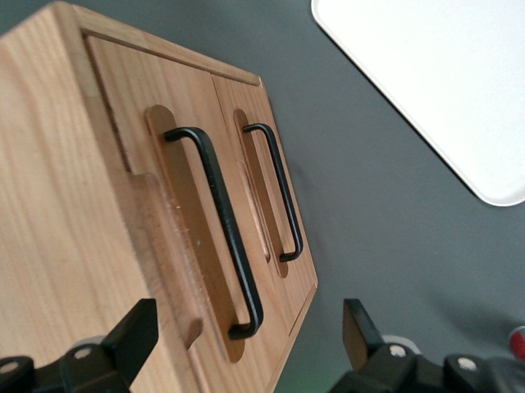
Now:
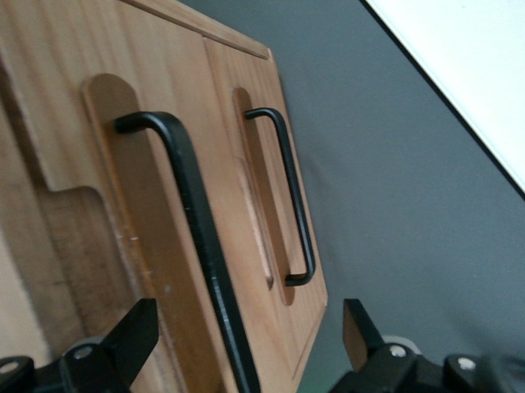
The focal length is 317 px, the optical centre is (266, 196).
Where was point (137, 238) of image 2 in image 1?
[180, 207]
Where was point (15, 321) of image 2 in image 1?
[118, 249]
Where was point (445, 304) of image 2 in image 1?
[415, 279]
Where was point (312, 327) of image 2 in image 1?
[305, 302]
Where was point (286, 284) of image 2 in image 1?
[280, 260]
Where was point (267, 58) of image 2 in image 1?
[258, 85]
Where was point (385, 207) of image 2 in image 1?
[360, 200]
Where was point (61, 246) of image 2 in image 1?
[140, 207]
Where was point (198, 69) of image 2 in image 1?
[209, 97]
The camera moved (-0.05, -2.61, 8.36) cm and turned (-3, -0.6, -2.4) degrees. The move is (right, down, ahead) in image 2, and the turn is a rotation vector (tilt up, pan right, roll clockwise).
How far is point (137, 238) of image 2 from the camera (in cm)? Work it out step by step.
Match in image 1: (180, 207)
Lens distortion: small
Corrected for the turn = (180, 207) rotated by (3, 0.6, 2.4) degrees = (184, 187)
Disparity in y = 187 − 238 = -51 px
Pixels from centre = 187 − 196 = -9 px
Depth = (focal length × move down − pixels from centre × move ahead) / disparity = (317 × (-2.61) − (-9) × 8.36) / (-51) = (-827.37 − (-75.24)) / (-51) = -752.13 / (-51) = 14.7 cm
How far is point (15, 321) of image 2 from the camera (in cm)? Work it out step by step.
Match in image 1: (118, 249)
Lens distortion: small
Corrected for the turn = (118, 249) rotated by (3, 0.6, 2.4) degrees = (121, 226)
Disparity in x = 121 − 15 = 106 px
Pixels from centre = 121 − 266 = -145 px
Depth = (focal length × move right − pixels from centre × move ahead) / disparity = (317 × (-0.05) − (-145) × 8.36) / 106 = (-15.85 − (-1212.2)) / 106 = 1196.35 / 106 = 11.3 cm
